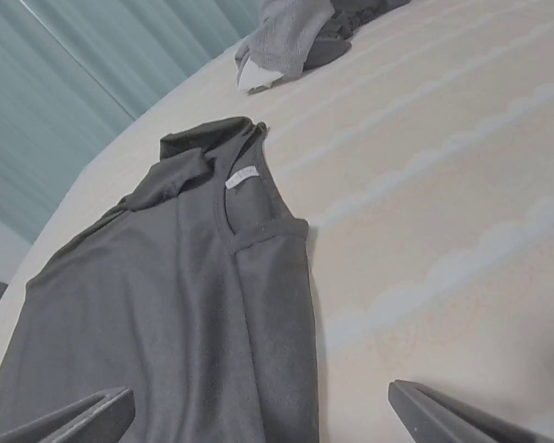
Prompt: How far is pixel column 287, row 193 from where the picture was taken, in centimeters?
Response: approx. 22.6 centimeters

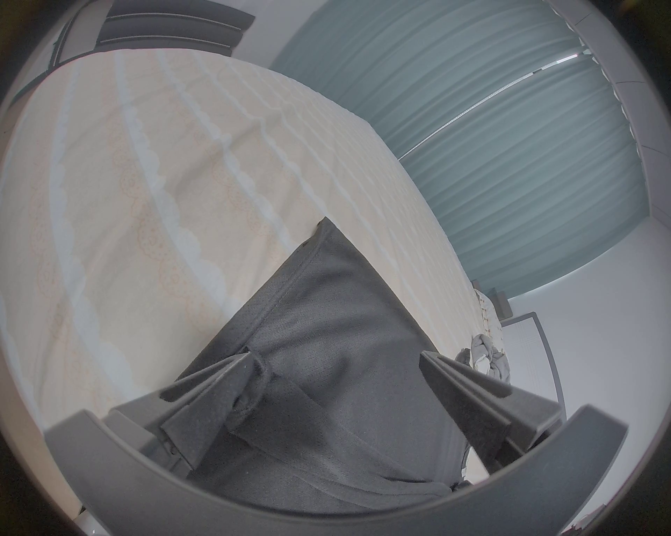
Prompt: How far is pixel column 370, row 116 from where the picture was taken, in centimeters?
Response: approx. 120.1 centimeters

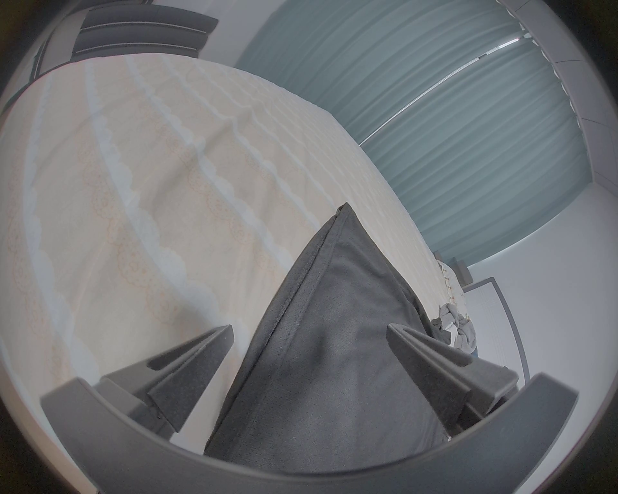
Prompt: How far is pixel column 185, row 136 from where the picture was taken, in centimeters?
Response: approx. 12.3 centimeters

